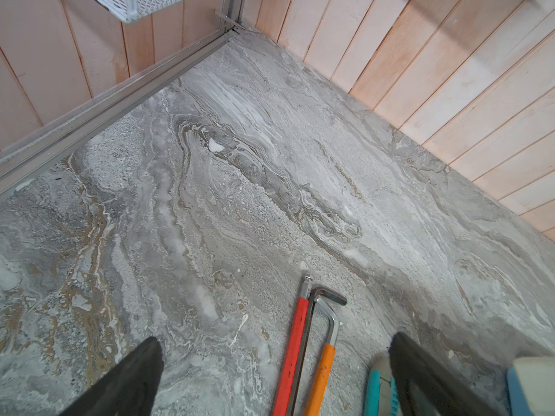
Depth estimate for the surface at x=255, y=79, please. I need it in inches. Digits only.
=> 16.0
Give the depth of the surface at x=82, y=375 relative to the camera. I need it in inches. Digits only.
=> 6.6
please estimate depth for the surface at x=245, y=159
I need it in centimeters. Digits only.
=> 31.7
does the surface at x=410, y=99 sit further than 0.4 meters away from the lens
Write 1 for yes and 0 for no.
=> 1
